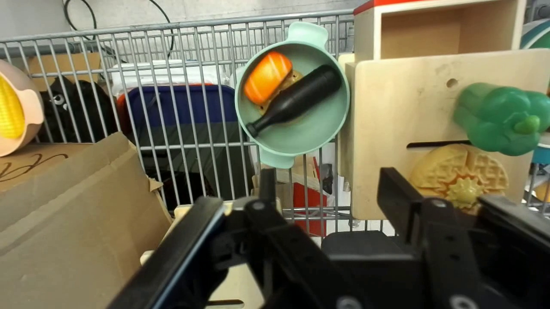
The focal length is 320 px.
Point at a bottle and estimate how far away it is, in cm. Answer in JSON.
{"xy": [297, 99], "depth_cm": 32.6}
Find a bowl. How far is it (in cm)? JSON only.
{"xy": [317, 134], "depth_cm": 35.6}
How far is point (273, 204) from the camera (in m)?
0.12
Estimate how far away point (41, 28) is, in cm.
93.7
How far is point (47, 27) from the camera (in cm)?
96.5
